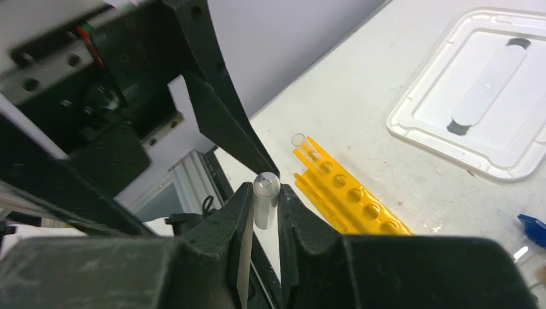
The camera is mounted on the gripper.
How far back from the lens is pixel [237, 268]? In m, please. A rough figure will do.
I'd say 0.07 m.

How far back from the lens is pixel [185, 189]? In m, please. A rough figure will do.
I'd say 0.68 m.

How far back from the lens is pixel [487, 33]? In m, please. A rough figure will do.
I'd say 0.49 m.

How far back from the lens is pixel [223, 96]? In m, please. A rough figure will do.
I'd say 0.16 m.

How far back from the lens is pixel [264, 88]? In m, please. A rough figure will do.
I'd say 0.71 m.

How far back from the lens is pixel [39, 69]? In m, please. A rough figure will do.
I'd say 0.12 m.

